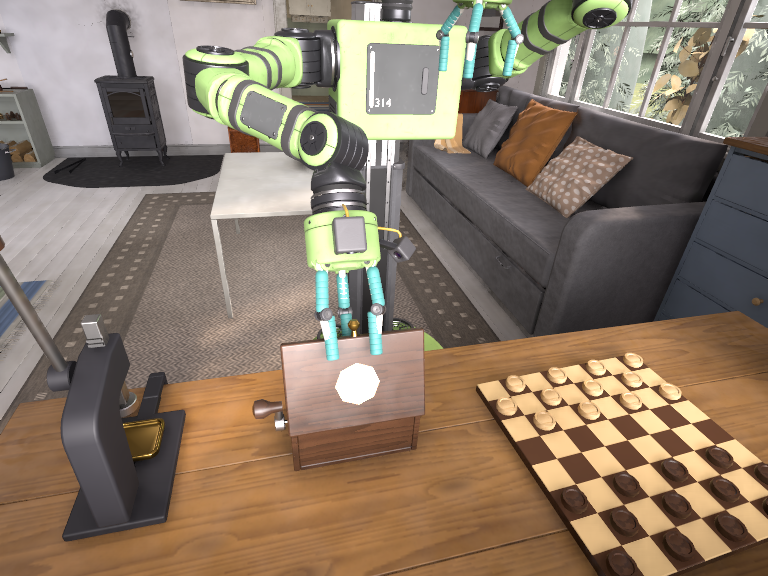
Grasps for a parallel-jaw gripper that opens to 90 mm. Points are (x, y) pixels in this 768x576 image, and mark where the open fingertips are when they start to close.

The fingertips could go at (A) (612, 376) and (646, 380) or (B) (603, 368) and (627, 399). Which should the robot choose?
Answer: A

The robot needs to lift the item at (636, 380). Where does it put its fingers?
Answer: [[614, 373], [648, 388]]

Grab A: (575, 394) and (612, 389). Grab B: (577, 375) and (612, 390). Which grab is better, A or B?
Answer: A

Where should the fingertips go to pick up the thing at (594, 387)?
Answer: [[574, 382], [610, 396]]

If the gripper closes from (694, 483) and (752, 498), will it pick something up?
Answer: Yes

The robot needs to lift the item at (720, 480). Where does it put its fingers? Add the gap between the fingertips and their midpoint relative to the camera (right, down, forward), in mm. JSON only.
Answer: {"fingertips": [[699, 475], [748, 507]], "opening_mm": 52, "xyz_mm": [408, 245, 524]}

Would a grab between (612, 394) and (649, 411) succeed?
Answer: Yes

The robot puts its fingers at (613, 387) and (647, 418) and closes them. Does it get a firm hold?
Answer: Yes

